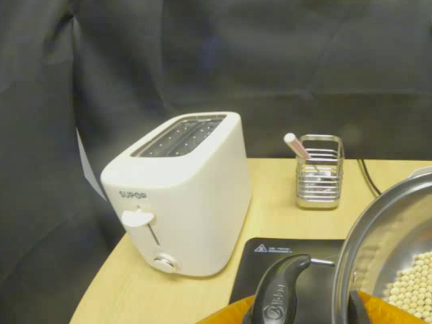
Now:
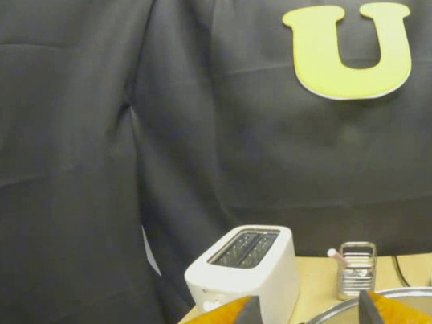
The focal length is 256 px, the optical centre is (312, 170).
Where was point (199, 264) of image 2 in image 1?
[121, 159]
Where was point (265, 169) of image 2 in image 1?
[214, 59]
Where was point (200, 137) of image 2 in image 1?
[144, 32]
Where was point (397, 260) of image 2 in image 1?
[364, 164]
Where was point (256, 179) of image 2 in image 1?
[203, 72]
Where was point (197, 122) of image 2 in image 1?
[143, 17]
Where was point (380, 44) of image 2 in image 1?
out of view
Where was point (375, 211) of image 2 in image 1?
[338, 109]
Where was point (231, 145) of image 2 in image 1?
[178, 36]
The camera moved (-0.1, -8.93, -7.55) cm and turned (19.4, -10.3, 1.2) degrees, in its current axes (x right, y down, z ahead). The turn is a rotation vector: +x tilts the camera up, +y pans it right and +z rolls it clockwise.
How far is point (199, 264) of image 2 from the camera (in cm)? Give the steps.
In image 1: (121, 159)
Lens distortion: too large to triangulate
Estimated depth ≈ 34.8 cm
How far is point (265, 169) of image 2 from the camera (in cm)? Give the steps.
In image 1: (214, 59)
Lens distortion: too large to triangulate
Estimated depth ≈ 68.6 cm
